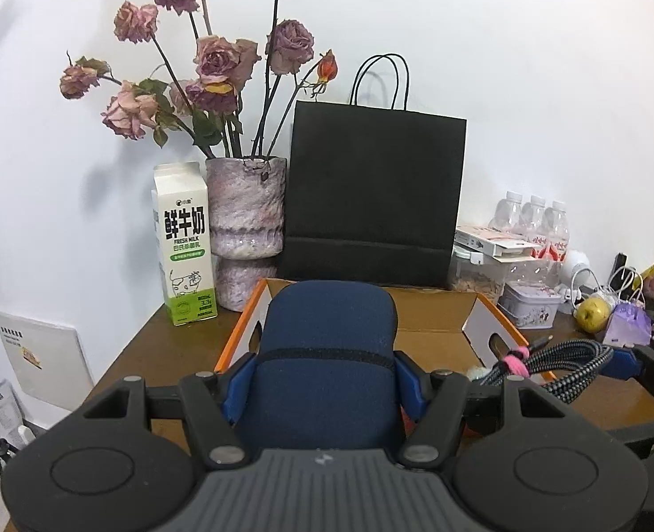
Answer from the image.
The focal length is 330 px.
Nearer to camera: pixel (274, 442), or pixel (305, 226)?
pixel (274, 442)
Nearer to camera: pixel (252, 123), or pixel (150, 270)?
pixel (252, 123)
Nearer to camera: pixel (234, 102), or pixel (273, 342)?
pixel (273, 342)
